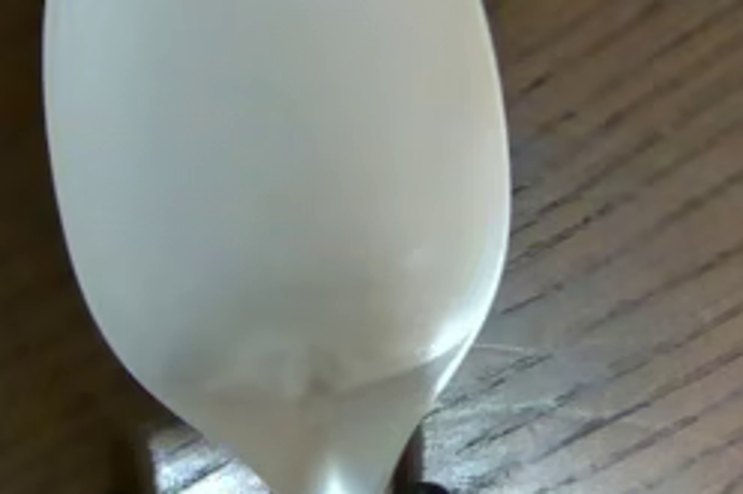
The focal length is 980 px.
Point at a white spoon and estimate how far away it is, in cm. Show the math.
Pixel: (274, 97)
Edges: (72, 260), (508, 198)
Apparent size = √((508 − 72)² + (260 − 198)²) = 440 px
Physical size ≈ 3.8 cm
Depth = focal length × physical size / apparent size = 980 × 3.8 / 440 = 8.5 cm
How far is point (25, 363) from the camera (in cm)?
8.8
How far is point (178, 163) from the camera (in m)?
0.079
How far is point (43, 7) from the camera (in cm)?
7.7
